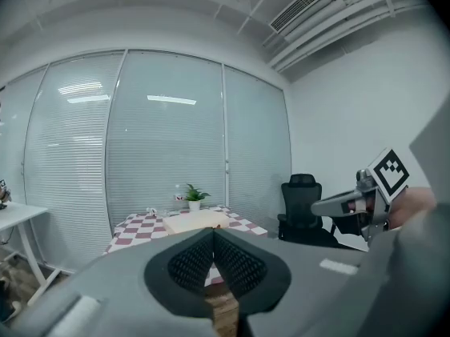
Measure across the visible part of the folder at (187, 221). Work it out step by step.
True size ≈ 36.8 cm
Edges: (163, 225), (228, 216)
Apparent size = √((228 - 163)² + (225 - 216)²) = 66 px
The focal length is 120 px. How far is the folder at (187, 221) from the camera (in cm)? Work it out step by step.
Distance = focal length · true size / apparent size = 120 · 36.8 / 66 = 66.9 cm
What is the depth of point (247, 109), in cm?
130.9
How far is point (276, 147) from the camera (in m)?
1.473
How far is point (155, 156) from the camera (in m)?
0.963
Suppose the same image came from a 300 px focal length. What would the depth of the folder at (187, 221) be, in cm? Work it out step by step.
Distance = focal length · true size / apparent size = 300 · 36.8 / 66 = 167.3 cm
